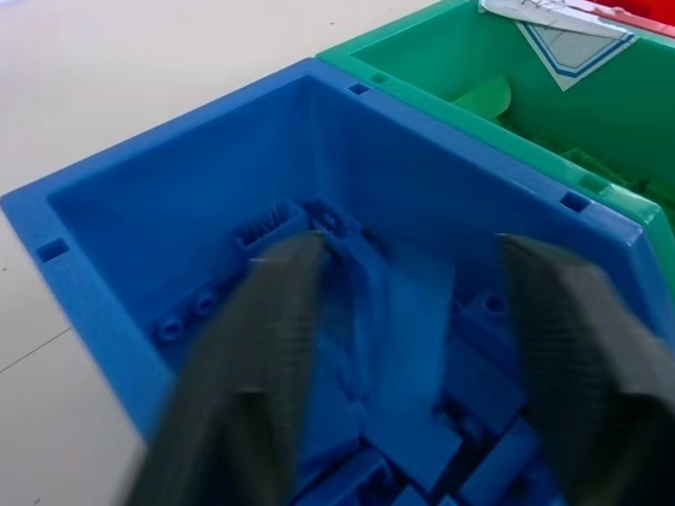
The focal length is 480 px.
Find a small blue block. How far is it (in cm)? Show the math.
Pixel: (476, 385)
Edges: (446, 358), (514, 416)
Span in pixels = √((514 − 446)² + (416 − 358)²) = 89 px
Actual span ≈ 2.7 cm
Distance = focal length × actual span ÷ span in pixels = 480 × 2.7 ÷ 89 = 14.6 cm
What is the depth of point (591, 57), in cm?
22.4
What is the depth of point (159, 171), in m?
0.156
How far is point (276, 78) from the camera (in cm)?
17.9
